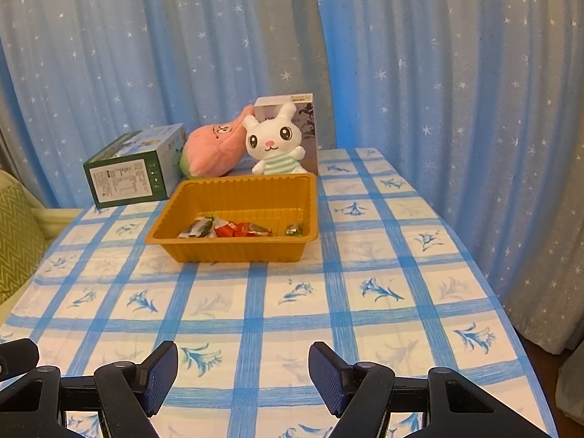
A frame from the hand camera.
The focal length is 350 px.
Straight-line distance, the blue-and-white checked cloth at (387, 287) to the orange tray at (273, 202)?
roughly 30.0 centimetres
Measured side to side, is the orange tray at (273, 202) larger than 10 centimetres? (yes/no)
yes
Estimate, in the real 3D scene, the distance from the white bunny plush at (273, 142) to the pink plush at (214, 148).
roughly 17.0 centimetres
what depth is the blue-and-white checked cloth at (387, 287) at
roughly 48.1 centimetres
